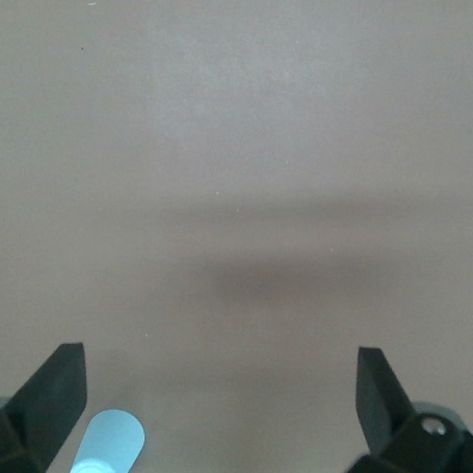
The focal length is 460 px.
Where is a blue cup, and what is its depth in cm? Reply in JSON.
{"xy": [110, 440], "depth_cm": 55.0}
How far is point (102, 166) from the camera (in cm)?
55.3
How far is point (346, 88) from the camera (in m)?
0.54
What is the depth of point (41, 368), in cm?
13.1
